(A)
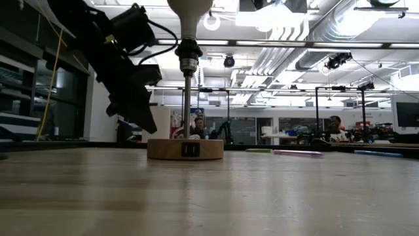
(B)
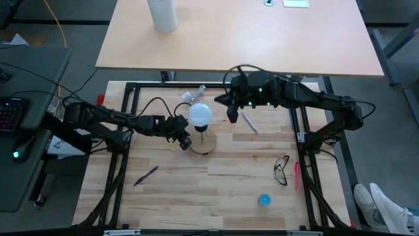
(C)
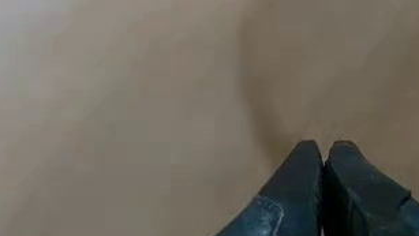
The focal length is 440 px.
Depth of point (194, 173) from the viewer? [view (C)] around 5.9 in
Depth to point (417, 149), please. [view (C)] around 6.0 in
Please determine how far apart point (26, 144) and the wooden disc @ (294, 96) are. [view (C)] around 3.5 in
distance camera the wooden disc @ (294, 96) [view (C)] around 6.1 in
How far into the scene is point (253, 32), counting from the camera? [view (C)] around 6.3 in
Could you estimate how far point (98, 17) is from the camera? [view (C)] around 6.3 in
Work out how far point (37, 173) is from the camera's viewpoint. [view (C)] around 5.9 in
